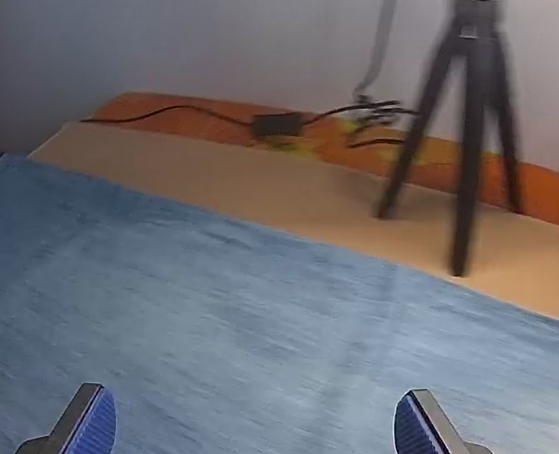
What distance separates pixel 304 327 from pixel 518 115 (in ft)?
0.904

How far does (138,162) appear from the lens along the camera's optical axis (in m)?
0.495

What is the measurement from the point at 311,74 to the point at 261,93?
7.1 cm

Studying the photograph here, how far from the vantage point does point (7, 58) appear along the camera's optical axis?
76.4cm

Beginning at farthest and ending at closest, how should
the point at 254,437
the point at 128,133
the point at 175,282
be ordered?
the point at 128,133, the point at 175,282, the point at 254,437

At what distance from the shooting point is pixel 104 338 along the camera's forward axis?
333 mm

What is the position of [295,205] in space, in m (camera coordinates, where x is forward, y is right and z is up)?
(0.421, 0.013, 0.018)

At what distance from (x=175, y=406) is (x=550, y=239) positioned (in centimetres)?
29.8

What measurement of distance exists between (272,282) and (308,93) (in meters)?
0.243

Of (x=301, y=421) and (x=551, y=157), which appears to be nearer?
(x=301, y=421)

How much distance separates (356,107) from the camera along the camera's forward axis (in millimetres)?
498

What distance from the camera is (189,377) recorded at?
304mm

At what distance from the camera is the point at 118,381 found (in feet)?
1.007

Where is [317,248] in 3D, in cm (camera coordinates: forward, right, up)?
(37.7, 2.8, -1.6)

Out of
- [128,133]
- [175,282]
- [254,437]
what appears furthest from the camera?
[128,133]

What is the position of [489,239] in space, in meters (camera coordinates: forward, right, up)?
(0.364, 0.159, -0.008)

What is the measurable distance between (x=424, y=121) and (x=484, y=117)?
0.163ft

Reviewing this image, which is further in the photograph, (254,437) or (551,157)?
(551,157)

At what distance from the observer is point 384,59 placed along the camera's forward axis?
1.492 ft

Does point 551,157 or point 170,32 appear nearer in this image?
point 551,157

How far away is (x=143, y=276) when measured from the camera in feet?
1.226

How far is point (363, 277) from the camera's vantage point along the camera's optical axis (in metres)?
0.352

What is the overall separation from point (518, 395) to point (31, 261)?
38.3 centimetres
